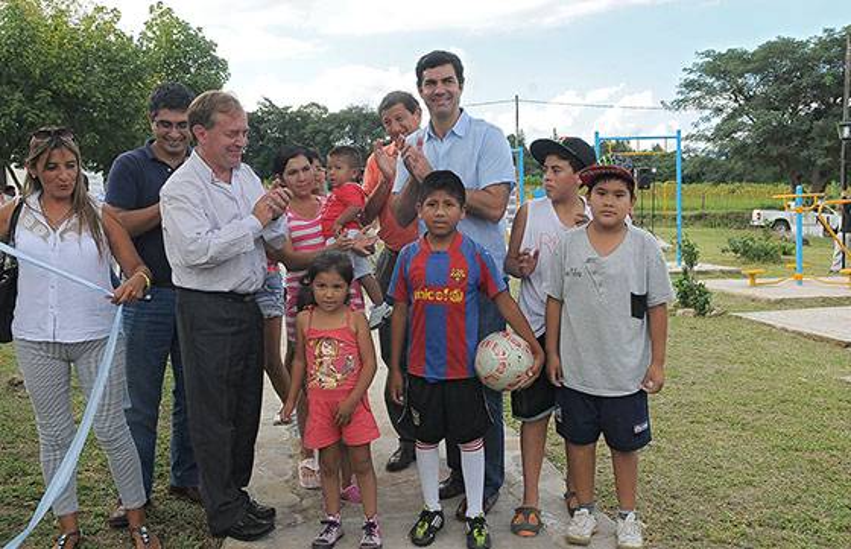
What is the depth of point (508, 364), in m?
3.28
